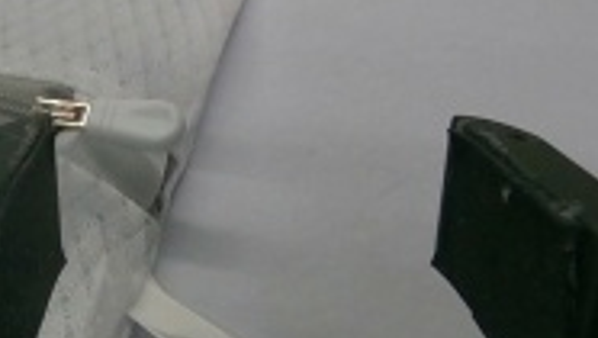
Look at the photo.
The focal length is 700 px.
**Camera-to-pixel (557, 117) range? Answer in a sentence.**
The distance between the camera and pixel (557, 117) comes out to 16.6 centimeters.

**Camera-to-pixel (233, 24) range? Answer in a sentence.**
The distance between the camera and pixel (233, 24) comes out to 19.1 centimeters.

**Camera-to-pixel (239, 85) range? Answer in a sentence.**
The distance between the camera and pixel (239, 85) comes out to 17.6 centimeters.

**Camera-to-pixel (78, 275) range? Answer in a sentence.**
The distance between the camera and pixel (78, 275) comes out to 14.0 centimeters.

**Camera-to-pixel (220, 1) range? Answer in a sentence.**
The distance between the camera and pixel (220, 1) comes out to 19.6 centimeters.

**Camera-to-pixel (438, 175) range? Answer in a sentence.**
The distance between the camera and pixel (438, 175) comes out to 15.7 centimeters.

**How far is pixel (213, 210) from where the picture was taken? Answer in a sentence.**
Relative to the camera, pixel (213, 210) sits at a depth of 15.3 centimeters.

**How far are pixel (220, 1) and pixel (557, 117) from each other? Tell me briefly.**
distance from pixel (220, 1) to pixel (557, 117) is roughly 9.3 centimeters

